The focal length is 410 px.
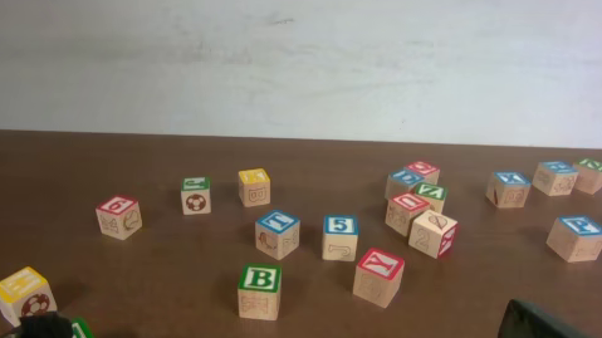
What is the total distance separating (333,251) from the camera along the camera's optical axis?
1.231 ft

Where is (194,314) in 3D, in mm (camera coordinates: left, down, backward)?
(85, 115, -312)

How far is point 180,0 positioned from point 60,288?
1.282ft

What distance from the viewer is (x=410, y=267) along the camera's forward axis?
37.5cm

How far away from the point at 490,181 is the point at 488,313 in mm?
197

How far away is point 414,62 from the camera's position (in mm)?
576

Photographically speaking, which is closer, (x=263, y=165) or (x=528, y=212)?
(x=528, y=212)

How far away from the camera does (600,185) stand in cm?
51.0

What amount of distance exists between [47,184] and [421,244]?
1.447 ft

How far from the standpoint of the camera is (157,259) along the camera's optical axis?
36.9 centimetres

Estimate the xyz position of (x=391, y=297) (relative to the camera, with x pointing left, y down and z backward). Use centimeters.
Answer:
(-7.2, 10.3, -32.9)

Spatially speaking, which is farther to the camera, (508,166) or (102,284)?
(508,166)

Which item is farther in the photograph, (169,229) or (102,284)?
(169,229)

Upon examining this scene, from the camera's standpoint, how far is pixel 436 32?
55.8 centimetres

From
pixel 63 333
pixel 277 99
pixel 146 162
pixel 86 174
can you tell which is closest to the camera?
pixel 63 333

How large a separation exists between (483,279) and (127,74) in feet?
1.723

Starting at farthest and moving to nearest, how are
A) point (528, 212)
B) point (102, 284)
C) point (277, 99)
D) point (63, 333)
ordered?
point (277, 99), point (528, 212), point (102, 284), point (63, 333)

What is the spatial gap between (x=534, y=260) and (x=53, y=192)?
52.2cm

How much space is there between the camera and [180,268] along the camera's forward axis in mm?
360

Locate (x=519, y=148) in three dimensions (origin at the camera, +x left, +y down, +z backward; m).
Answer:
(-0.321, -0.029, -0.624)

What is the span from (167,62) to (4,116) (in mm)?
293

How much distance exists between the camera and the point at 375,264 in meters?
0.330

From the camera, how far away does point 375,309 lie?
32.7 cm
